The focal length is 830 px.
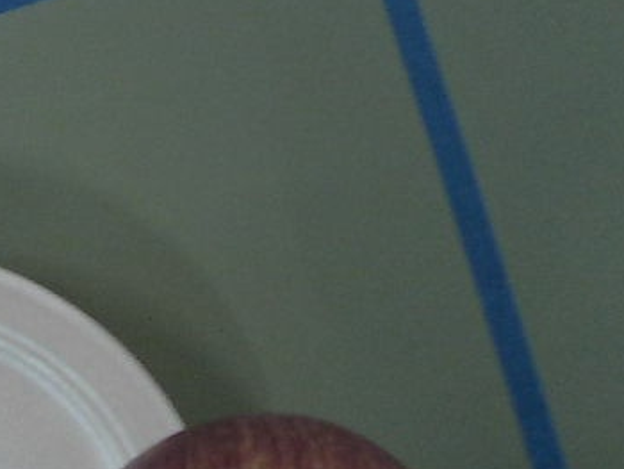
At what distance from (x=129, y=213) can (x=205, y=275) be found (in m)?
0.030

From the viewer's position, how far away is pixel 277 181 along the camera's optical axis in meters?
0.250

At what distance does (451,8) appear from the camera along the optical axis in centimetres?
25.5

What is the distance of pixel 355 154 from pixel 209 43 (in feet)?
0.182

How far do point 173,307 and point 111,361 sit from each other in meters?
0.029

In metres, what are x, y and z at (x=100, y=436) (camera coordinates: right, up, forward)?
(-0.060, -0.057, 0.235)

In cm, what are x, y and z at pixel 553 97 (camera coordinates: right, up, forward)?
(7.3, 4.2, 26.2)

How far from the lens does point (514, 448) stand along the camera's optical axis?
264 millimetres

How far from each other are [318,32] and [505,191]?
75 mm

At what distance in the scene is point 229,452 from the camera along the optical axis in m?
0.148

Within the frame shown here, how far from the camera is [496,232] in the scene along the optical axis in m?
0.260

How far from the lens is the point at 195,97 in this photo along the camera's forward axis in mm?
245

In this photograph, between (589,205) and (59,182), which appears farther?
(589,205)

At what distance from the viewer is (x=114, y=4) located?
0.239m

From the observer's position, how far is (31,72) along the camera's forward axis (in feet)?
0.775

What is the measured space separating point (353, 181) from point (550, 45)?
0.241 feet

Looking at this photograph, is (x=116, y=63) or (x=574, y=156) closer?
(x=116, y=63)

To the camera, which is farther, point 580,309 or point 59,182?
point 580,309

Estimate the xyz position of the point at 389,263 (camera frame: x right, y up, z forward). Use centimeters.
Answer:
(2.3, -0.8, 25.6)

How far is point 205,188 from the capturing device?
24.6 centimetres

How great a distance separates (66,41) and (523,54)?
139 mm
